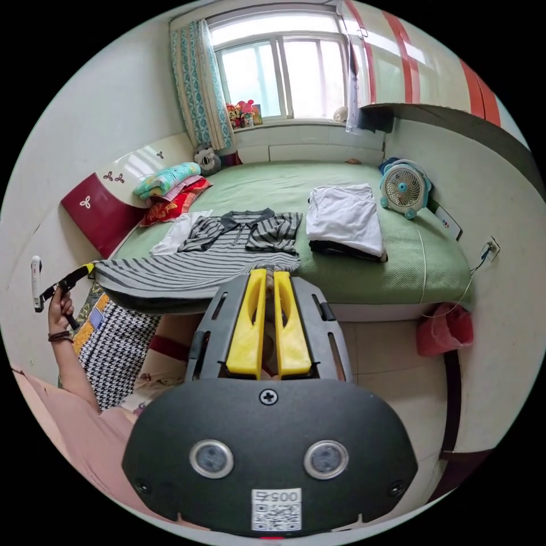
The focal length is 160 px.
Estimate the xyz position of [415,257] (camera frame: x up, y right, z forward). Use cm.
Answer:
(8.2, 56.2, 47.9)

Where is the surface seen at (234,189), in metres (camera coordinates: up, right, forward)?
(0.679, -0.304, 1.079)

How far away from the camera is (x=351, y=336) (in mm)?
796

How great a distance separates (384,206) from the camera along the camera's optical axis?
2.319 feet

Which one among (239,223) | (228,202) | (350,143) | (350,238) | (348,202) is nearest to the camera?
(350,238)

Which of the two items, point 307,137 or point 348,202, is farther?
point 307,137

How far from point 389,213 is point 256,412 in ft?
3.172

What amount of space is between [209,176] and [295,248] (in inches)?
62.25

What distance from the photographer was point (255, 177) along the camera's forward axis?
1201 millimetres

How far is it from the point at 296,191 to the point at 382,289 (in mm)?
765

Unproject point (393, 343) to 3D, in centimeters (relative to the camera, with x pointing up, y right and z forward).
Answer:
(-37.4, 69.5, 72.1)

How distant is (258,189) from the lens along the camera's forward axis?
1.002 m

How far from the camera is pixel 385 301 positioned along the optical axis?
0.499m

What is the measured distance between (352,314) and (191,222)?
1014 millimetres

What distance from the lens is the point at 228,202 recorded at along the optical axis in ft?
3.029

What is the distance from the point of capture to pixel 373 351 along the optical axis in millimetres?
720

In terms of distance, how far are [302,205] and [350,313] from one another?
1.996ft

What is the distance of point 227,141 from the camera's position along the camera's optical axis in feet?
4.423

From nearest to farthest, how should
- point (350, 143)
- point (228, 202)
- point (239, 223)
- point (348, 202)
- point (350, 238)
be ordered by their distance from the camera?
point (350, 238) < point (348, 202) < point (239, 223) < point (228, 202) < point (350, 143)

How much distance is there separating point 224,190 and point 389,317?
1.430 metres

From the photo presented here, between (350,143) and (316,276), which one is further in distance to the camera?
(350,143)

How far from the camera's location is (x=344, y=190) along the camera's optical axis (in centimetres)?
58.3

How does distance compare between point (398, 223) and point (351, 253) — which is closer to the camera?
point (351, 253)
